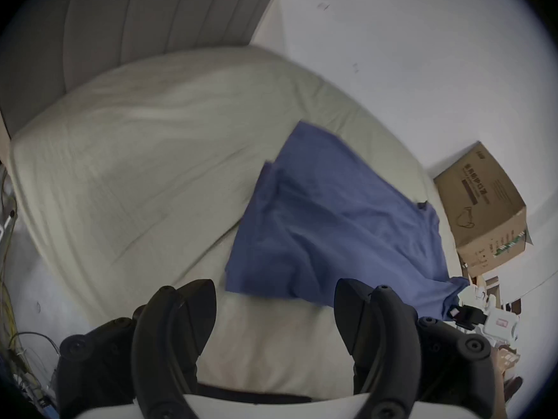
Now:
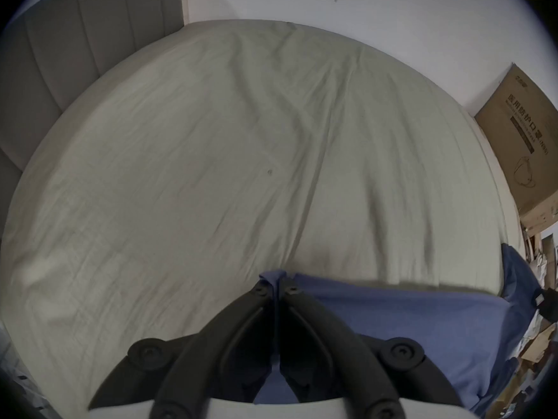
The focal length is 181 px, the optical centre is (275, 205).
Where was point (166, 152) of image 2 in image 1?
[279, 115]
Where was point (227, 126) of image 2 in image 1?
[300, 119]
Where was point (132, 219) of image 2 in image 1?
[270, 126]
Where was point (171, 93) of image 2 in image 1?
[272, 93]
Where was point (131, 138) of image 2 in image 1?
[259, 101]
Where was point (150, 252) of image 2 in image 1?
[279, 137]
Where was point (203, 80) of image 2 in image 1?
[285, 95]
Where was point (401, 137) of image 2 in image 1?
[363, 152]
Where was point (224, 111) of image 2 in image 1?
[298, 113]
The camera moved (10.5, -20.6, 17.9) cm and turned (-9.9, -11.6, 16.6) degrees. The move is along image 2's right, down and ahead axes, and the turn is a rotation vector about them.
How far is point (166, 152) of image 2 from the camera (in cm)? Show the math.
Match in image 1: (279, 115)
Lens distortion: too large to triangulate
Estimated depth: about 13.1 cm
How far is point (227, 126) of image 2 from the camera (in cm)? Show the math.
Match in image 1: (300, 119)
Lens distortion: too large to triangulate
Estimated depth: about 14.9 cm
